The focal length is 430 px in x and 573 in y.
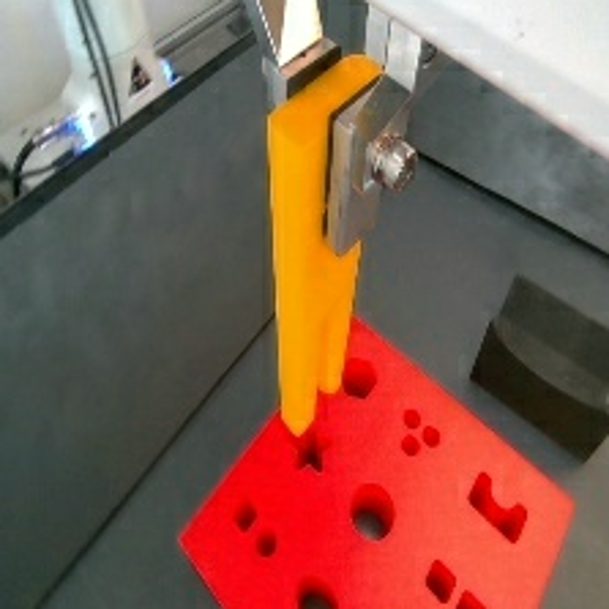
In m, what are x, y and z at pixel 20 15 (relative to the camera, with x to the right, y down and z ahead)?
(-0.541, -0.414, 0.789)

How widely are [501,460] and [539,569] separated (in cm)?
6.7

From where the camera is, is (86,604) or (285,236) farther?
(86,604)

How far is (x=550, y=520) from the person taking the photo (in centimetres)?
34.5

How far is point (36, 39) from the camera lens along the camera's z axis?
2.700 feet

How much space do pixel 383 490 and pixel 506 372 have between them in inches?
6.38

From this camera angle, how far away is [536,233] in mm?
569

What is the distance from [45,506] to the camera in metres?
0.373

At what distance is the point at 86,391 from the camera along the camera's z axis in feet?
1.290

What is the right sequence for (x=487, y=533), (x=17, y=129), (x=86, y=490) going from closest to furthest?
(x=487, y=533) → (x=86, y=490) → (x=17, y=129)

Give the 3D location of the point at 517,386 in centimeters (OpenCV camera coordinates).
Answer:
(21.1, 6.1, 42.6)

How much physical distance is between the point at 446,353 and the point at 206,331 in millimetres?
267

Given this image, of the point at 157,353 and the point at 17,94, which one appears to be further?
the point at 17,94

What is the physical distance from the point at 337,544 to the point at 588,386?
302 mm

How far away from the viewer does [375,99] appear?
0.113 m

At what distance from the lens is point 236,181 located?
48.6cm

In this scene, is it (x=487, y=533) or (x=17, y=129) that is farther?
(x=17, y=129)

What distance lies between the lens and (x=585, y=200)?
21.47 inches

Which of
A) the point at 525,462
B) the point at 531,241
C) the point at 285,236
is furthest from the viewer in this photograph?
the point at 531,241

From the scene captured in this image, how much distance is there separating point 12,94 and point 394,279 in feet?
2.637

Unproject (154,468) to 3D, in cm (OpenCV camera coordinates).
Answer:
(-15.1, 12.3, 42.9)

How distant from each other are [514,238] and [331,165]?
51.7 centimetres

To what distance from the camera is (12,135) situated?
0.795 meters
